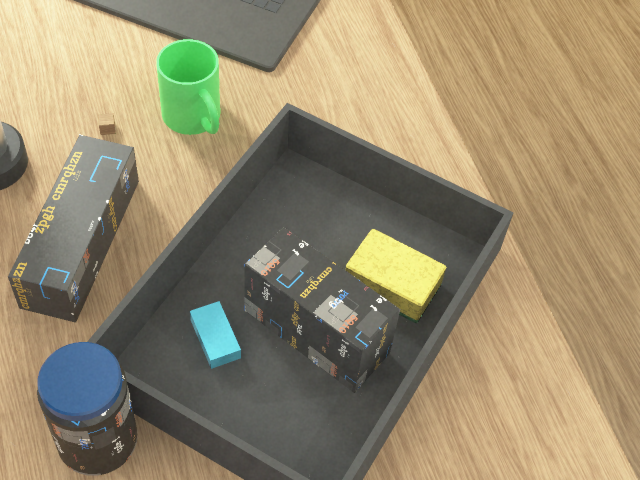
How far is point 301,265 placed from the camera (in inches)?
42.42

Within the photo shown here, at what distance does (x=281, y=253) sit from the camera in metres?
1.085

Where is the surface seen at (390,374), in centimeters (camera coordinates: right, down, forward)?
(7.7, 14.6, 112.0)

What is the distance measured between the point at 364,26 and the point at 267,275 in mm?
500

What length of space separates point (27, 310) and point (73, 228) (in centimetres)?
10.7

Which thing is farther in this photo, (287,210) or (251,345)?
(287,210)

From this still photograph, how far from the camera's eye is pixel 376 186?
1.251 m

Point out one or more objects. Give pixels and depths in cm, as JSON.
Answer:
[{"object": "sponge", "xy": [397, 273], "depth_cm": 114.6}, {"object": "mug", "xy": [193, 98], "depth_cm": 124.4}]

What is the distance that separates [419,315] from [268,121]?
0.341 metres

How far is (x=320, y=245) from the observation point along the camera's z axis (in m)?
1.210

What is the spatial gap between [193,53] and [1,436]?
515mm

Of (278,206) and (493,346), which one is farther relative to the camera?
(278,206)

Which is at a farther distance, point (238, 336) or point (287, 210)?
point (287, 210)

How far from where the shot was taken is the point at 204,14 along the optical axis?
1403mm

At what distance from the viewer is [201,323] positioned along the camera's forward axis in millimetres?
1120

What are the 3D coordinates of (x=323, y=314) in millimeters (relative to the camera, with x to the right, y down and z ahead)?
(4, 76, 1046)

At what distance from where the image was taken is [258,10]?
1.413 meters

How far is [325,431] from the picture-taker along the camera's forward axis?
3.537 ft
